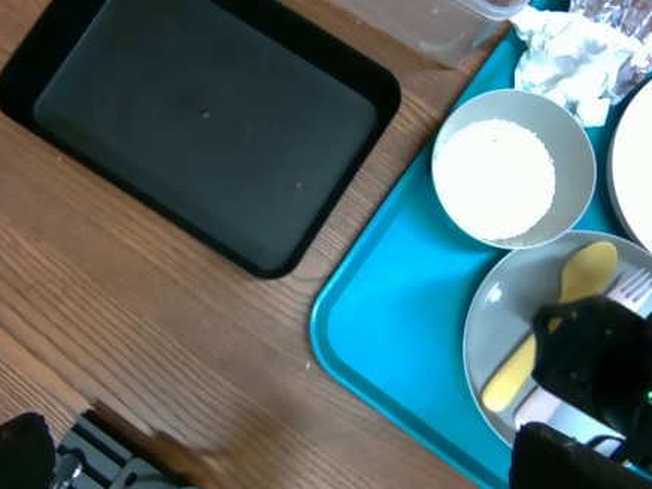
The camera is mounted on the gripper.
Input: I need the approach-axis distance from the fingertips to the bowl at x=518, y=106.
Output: roughly 31.7 centimeters
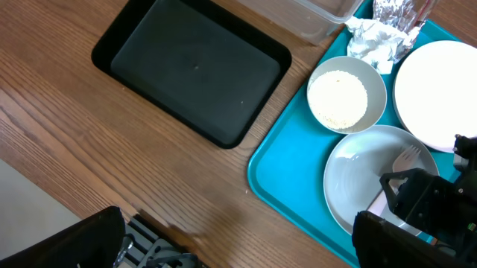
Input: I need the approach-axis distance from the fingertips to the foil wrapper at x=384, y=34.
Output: roughly 33.4 centimeters
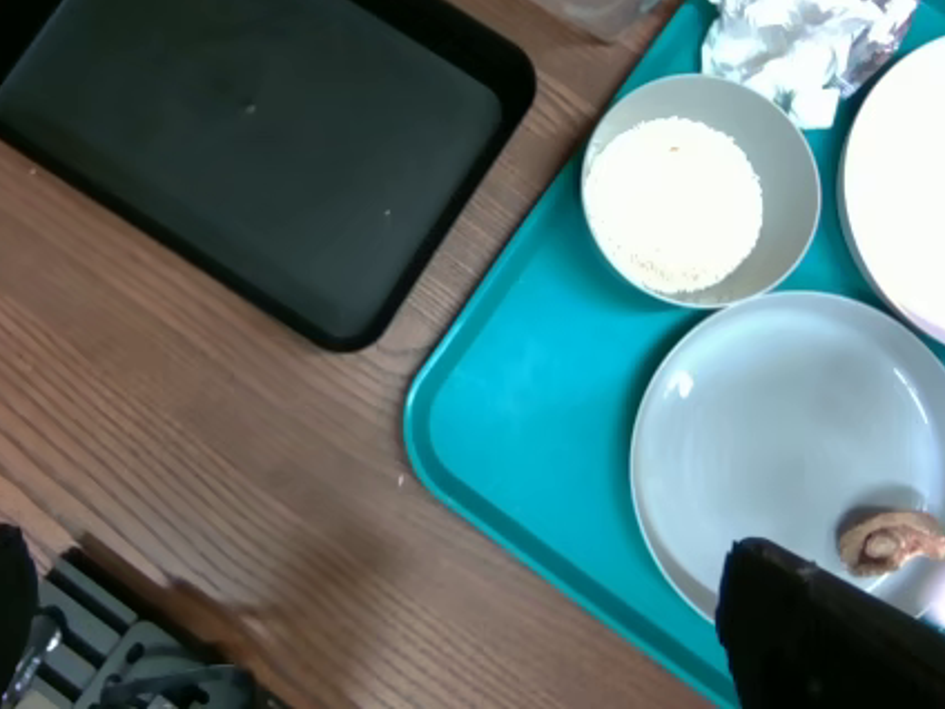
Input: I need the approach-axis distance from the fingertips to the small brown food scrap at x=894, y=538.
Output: roughly 21.3 centimeters
